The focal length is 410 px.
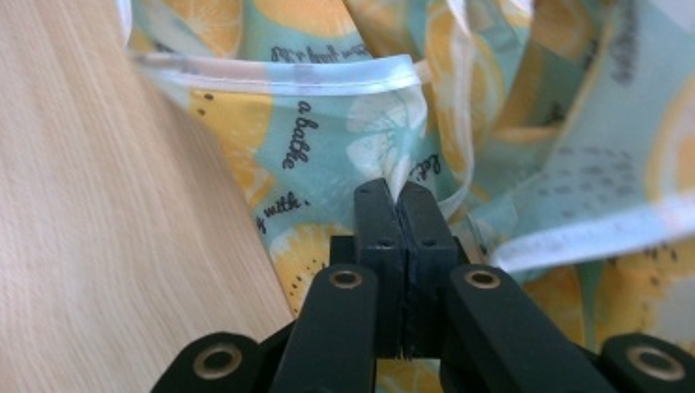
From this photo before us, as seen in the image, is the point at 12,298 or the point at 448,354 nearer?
the point at 448,354

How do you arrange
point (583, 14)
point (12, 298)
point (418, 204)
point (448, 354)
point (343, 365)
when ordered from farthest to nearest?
point (583, 14) > point (12, 298) > point (418, 204) > point (448, 354) > point (343, 365)

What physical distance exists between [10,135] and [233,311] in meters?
0.10

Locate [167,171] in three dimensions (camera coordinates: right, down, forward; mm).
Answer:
(-58, -8, 132)

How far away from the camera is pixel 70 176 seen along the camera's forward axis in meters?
0.13

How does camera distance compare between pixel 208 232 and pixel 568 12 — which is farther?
pixel 568 12

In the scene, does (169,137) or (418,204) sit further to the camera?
(169,137)

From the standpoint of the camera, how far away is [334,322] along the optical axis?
0.201 ft

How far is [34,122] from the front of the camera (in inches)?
5.47

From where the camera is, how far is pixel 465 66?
11.4cm

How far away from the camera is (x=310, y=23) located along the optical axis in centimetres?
12.2

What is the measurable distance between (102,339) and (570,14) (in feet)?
0.62

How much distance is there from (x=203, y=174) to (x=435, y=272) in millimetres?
85

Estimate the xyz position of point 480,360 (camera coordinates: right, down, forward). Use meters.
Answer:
(0.019, 0.023, 0.058)

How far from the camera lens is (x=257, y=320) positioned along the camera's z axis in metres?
0.12

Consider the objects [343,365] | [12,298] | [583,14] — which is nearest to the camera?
[343,365]

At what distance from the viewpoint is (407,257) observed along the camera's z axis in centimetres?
8.3

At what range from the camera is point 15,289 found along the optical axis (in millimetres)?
120

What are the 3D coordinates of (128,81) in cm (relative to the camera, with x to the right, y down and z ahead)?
(-7.8, -4.1, 14.4)

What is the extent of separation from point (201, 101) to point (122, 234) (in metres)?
0.05

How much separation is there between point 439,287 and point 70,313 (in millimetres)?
106

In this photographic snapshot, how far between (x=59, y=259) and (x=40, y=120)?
0.168 ft

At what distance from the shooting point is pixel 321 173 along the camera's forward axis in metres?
0.11
